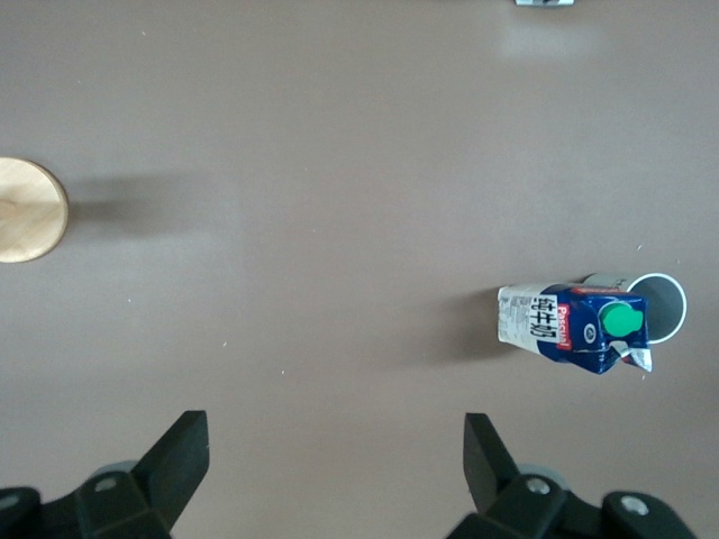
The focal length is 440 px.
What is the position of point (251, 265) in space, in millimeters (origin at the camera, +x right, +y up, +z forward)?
(-143, 11, 557)

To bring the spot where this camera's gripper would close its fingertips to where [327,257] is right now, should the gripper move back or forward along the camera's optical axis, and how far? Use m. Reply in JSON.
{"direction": "forward", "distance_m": 0.402}

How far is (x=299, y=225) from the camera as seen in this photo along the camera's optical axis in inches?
22.08

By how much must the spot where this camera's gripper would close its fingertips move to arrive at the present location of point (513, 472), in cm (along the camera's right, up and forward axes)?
(5.1, 0.9, -4.9)

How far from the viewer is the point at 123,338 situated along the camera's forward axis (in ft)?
1.792

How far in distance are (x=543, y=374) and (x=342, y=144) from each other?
415mm

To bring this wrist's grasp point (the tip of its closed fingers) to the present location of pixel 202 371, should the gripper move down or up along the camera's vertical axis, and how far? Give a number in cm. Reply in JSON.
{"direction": "down", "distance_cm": 6.2}

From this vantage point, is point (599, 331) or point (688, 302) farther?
point (688, 302)

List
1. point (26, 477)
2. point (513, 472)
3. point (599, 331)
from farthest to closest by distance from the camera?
point (26, 477) > point (599, 331) > point (513, 472)

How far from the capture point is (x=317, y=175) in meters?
0.560

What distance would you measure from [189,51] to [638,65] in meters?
0.599

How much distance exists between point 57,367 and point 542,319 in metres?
0.586

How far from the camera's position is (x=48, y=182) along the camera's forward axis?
20.49 inches

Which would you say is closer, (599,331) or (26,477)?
(599,331)

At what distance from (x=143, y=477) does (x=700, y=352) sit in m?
0.749

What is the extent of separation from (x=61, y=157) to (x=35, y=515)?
560 millimetres

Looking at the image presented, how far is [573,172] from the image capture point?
0.593 m

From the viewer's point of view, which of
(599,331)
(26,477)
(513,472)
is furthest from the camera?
(26,477)

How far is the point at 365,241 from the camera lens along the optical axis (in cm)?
57.0

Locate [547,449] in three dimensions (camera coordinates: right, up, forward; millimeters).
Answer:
(259, -247, 608)

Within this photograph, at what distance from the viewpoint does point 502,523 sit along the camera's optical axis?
0.282 feet

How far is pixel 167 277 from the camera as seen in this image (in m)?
0.548

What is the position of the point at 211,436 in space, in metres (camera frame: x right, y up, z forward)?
(-0.196, -0.210, 0.562)

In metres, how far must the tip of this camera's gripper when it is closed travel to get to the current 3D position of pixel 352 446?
0.449

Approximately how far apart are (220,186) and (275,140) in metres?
0.091

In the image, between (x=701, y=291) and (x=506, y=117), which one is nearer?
(x=506, y=117)

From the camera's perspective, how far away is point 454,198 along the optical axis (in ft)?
1.897
